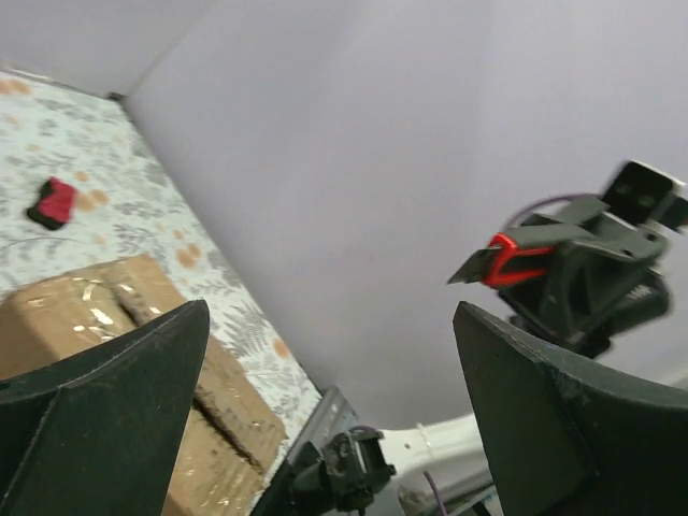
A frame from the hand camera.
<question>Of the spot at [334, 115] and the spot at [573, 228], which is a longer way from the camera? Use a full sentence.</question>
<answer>Of the spot at [334, 115] and the spot at [573, 228], the more remote from the camera is the spot at [334, 115].</answer>
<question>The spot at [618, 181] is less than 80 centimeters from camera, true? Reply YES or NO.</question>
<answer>YES</answer>
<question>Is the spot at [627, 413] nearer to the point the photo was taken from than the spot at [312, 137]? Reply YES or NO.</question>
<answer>YES</answer>
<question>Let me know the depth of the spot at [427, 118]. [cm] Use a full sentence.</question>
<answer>Along the camera's viewing axis, the spot at [427, 118] is 72.9 centimeters out.</answer>
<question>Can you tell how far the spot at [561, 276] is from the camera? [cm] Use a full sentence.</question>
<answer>The spot at [561, 276] appears at a camera distance of 23.6 centimeters.</answer>
